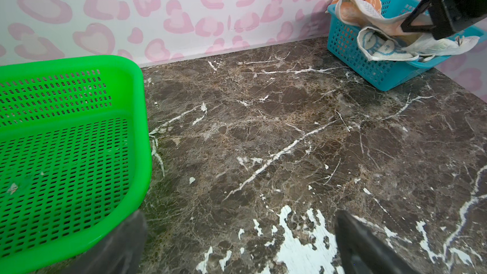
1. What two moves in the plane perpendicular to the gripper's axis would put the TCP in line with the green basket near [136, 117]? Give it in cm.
12.6 cm left, 3.1 cm down
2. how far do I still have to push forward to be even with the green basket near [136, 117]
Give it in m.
0.157 m
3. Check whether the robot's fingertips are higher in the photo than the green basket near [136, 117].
no
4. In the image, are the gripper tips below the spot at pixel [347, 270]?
no
